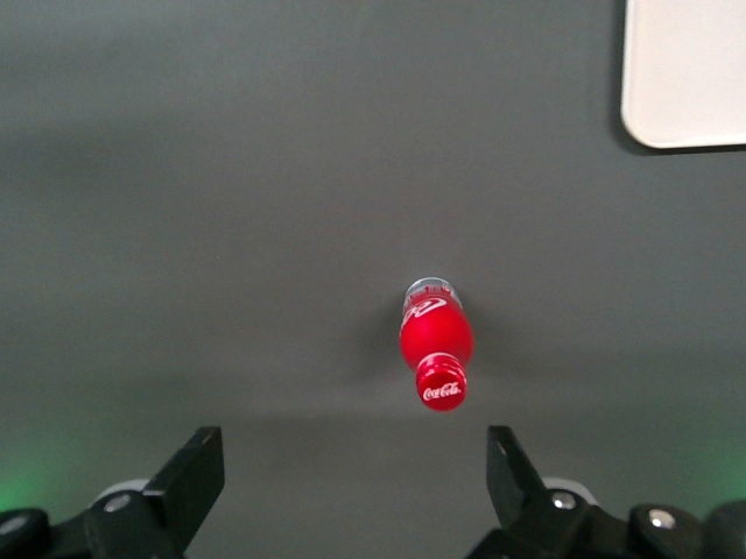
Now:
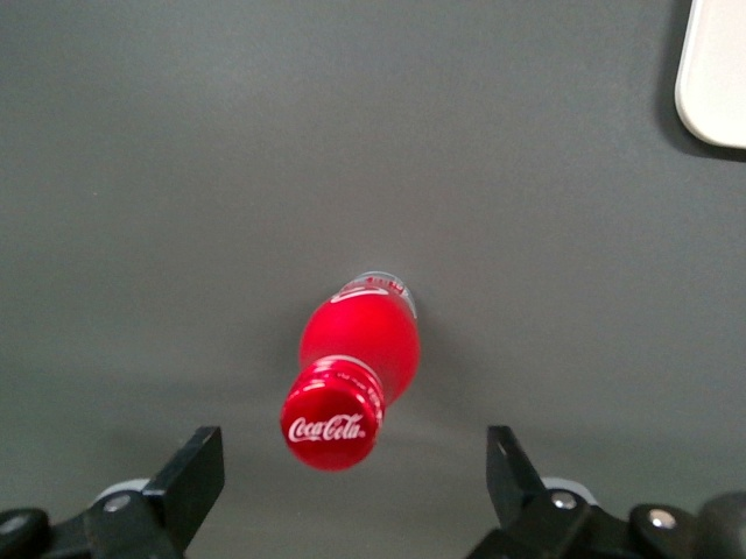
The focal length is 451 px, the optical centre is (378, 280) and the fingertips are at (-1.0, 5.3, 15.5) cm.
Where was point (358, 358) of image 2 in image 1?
[444, 351]
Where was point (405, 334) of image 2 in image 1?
[463, 329]
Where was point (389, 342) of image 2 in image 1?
[457, 336]
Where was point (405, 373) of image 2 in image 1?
[468, 351]
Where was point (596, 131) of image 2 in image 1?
[565, 141]
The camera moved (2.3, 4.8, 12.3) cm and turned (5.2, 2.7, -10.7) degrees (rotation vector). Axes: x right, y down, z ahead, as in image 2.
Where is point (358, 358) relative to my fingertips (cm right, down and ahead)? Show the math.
Same point in image 1: (444, 351)
Lens distortion: small
With the camera's turn undone = (444, 351) rotated by (-5.2, -2.7, 10.7) degrees = (405, 402)
Shift in x = 405 - 358 = 47 px
Pixels from centre = 405 - 378 = 27 px
Depth = (focal length * move right - pixels from centre * move ahead) / shift = (451 * 2.3 - 27 * 12.3) / 47 = (1037.3 - 332.1) / 47 = 705.2 / 47 = 15.0 cm
Right of the camera = (x - centre x) * depth / focal length = (358 - 378) * 15.0 / 451 = -0.7 cm
Down from the camera = (y - centre y) * depth / focal length = (358 - 280) * 15.0 / 451 = 2.6 cm
From the fingertips = (right, down, depth) - fingertips = (-0.7, 2.6, 15.0) - (-1.0, 5.3, 15.5) = (0.3, -2.7, -0.5) cm
Between the fingers? no
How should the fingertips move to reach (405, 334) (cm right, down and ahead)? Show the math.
Same point in image 1: (463, 329)
Lens distortion: small
With the camera's turn undone = (463, 329) rotated by (-5.2, -2.7, 10.7) degrees = (428, 383)
Shift in y = 383 - 334 = 49 px
Pixels from centre = 383 - 280 = 103 px
Depth = (focal length * move down - pixels from centre * move ahead) / shift = (451 * 4.8 - 103 * 12.3) / 49 = (2164.8 - 1266.9) / 49 = 897.9 / 49 = 18.3 cm
Right of the camera = (x - centre x) * depth / focal length = (405 - 378) * 18.3 / 451 = 1.1 cm
Down from the camera = (y - centre y) * depth / focal length = (334 - 280) * 18.3 / 451 = 2.2 cm
From the fingertips = (right, down, depth) - fingertips = (1.1, 2.2, 18.3) - (-1.0, 5.3, 15.5) = (2.1, -3.1, 2.8) cm
Between the fingers? no
